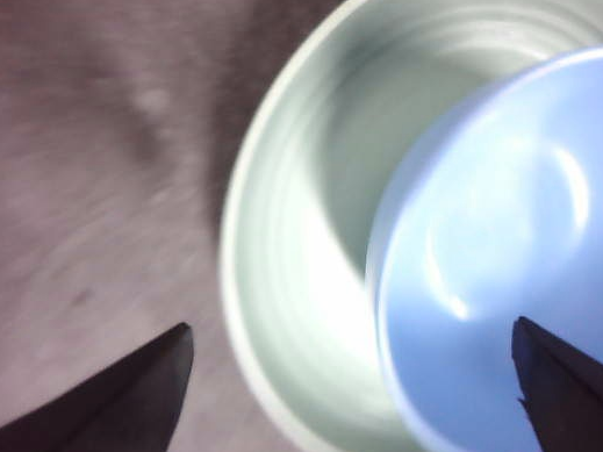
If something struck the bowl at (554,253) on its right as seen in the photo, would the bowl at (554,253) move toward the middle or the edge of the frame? The middle.
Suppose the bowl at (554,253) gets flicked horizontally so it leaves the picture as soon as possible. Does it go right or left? Right.
